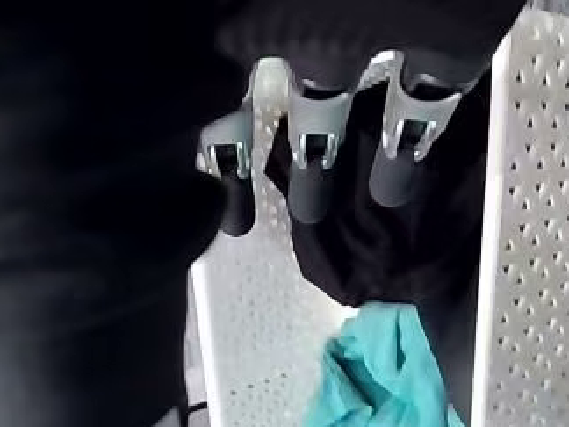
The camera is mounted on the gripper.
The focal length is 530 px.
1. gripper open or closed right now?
Looks open, fingers extended
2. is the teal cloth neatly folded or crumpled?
Crumpled
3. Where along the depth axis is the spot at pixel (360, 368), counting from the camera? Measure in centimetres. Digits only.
39.6
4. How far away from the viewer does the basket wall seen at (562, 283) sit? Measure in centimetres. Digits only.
22.3
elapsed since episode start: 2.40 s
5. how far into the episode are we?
We're 2.40 s into the episode.
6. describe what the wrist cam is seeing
Grey and black robot fingers are over a white perforated basket or bin that holds black fabric and a teal cloth.
